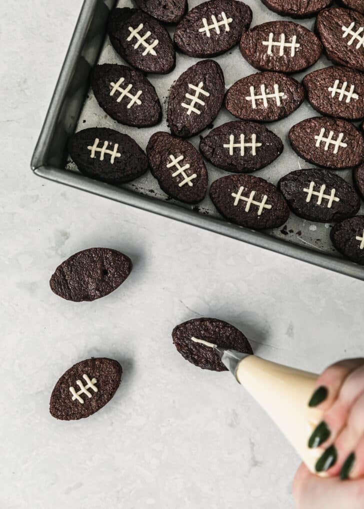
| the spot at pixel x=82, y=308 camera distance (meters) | 0.64 |
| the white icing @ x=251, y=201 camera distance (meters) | 0.62 |
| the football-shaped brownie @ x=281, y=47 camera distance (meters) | 0.63 |
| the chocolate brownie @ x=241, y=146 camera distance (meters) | 0.62 |
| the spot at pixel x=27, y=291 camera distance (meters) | 0.64 |
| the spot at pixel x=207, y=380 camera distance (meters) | 0.63 |
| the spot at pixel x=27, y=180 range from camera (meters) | 0.64 |
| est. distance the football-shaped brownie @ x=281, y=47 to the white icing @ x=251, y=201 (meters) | 0.13 |
